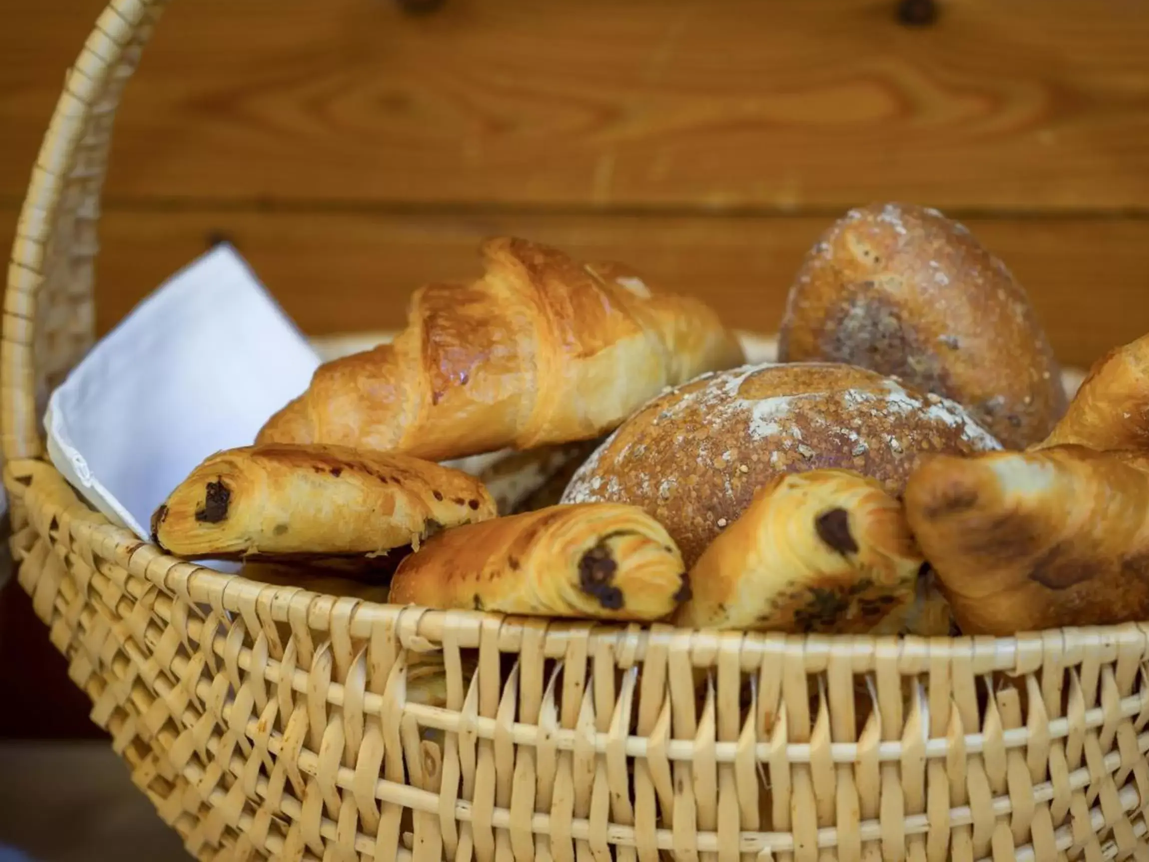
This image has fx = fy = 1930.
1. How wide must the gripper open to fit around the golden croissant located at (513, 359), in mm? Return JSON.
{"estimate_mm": 58}
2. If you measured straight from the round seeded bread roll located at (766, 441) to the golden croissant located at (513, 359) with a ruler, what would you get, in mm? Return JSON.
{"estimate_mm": 81}
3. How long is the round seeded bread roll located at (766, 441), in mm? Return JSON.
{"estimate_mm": 105}
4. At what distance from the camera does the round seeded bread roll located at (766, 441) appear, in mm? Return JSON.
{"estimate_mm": 503}
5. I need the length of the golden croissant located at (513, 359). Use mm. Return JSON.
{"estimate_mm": 130}
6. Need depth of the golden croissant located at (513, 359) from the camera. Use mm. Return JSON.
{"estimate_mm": 538}
